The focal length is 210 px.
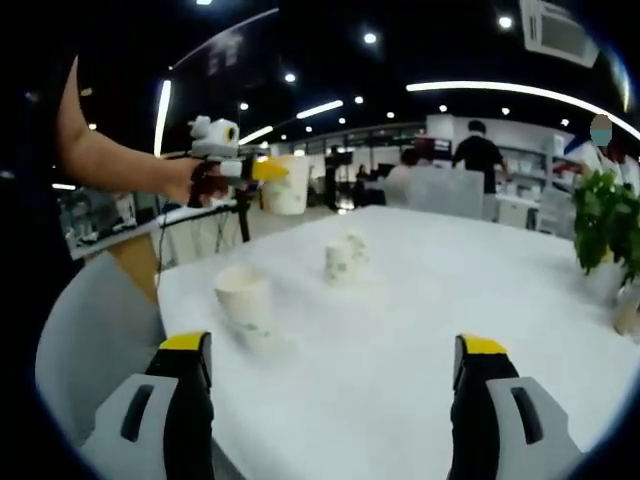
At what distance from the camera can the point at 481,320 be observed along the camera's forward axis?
0.854 feet

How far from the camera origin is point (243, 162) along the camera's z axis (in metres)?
0.262

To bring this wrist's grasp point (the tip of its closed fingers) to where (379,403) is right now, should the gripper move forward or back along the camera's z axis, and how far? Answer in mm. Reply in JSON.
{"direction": "forward", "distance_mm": 40}

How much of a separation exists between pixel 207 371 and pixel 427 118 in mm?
5783

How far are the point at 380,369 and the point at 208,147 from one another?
1.280ft

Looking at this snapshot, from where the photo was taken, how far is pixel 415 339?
254 millimetres

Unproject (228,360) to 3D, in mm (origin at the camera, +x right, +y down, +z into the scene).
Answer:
(-134, 156, 226)

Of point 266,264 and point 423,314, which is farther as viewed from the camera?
point 266,264

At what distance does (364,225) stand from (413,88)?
136.23 inches

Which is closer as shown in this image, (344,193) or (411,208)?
(411,208)

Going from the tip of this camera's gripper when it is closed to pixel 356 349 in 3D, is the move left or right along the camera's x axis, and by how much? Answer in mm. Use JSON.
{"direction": "right", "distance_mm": 24}

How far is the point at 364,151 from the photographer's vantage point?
5.418 m

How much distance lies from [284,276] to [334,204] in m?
5.020

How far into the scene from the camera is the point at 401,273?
444mm

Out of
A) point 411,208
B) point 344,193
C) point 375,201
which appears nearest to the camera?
point 411,208

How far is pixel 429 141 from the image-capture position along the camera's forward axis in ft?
8.340

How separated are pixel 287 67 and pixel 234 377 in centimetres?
391.7

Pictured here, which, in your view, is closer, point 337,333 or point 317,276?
point 337,333

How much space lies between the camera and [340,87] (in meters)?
3.488

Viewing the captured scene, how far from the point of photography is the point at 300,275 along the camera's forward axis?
1.517 feet

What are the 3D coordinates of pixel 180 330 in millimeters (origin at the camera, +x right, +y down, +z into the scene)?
(-251, 147, 269)

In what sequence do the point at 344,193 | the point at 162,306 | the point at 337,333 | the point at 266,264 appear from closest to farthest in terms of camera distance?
the point at 337,333
the point at 162,306
the point at 266,264
the point at 344,193

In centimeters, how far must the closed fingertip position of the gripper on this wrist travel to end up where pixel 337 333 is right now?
17.1

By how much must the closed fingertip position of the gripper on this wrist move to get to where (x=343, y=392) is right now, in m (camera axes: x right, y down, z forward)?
(0.004, 0.106, 0.059)

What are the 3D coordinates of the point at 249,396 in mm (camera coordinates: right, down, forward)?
(-88, 170, 176)

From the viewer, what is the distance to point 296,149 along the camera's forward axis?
5.459 meters

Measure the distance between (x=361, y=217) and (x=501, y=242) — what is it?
638 mm
